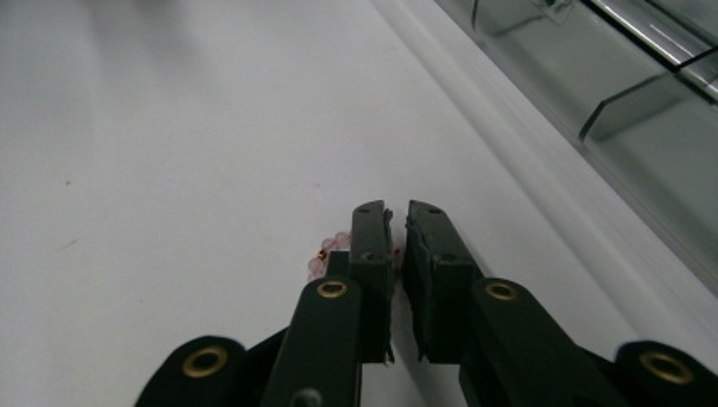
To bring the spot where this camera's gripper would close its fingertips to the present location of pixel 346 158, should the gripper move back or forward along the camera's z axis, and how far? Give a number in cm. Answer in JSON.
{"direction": "forward", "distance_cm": 2.0}

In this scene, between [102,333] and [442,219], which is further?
[102,333]

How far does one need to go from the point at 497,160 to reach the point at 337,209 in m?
0.06

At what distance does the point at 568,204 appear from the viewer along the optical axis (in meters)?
0.12

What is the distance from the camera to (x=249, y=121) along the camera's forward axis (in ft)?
0.48

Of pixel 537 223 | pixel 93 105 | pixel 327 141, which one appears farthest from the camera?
pixel 93 105

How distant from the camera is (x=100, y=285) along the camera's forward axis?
0.401 ft

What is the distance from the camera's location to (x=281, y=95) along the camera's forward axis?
15.0cm

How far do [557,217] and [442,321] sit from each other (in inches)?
2.56

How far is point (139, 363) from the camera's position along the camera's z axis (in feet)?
0.36

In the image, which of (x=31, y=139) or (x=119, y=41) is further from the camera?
(x=119, y=41)

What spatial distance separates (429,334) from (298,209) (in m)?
0.07

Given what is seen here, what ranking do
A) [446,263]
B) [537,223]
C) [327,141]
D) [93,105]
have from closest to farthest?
[446,263]
[537,223]
[327,141]
[93,105]

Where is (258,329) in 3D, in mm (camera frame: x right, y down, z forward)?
(-30, 38, 110)

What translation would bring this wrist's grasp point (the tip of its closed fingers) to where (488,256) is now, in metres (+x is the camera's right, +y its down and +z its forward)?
(0.031, 0.010, -0.001)

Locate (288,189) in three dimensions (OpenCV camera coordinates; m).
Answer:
(-0.025, -0.005, 0.130)

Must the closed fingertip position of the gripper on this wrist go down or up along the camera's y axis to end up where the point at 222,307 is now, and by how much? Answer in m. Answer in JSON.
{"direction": "down", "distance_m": 0.026}

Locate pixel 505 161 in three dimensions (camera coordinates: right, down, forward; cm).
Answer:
(5.0, -1.4, 12.5)

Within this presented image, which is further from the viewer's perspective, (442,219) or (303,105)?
(303,105)

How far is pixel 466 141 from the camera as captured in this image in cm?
13.0

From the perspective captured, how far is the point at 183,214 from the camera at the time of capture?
131 millimetres

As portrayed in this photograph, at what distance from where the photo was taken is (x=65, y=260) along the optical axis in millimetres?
128

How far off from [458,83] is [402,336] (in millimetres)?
96

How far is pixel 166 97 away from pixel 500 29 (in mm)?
139

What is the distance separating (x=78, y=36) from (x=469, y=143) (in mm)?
197

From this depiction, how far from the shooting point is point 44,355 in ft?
0.37

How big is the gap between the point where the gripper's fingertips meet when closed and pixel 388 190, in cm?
1.7
